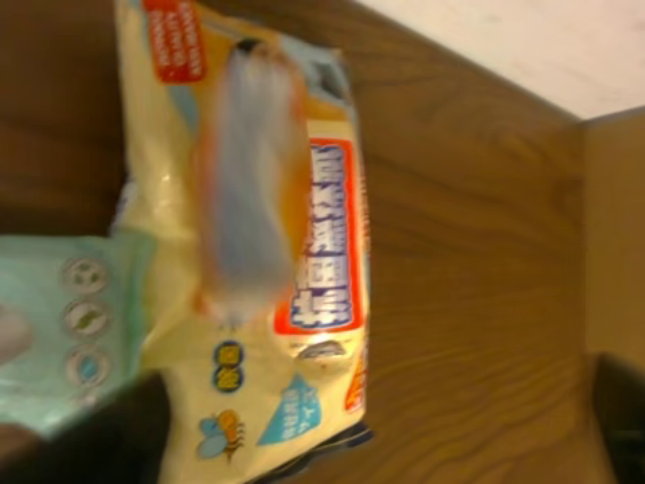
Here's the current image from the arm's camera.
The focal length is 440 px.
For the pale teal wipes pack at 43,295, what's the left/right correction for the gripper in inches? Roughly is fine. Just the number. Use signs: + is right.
-5

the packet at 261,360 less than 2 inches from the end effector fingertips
No.

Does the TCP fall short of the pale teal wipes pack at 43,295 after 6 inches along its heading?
No.

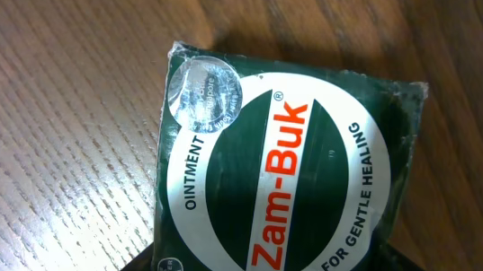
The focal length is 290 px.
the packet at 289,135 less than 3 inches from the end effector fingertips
Yes.

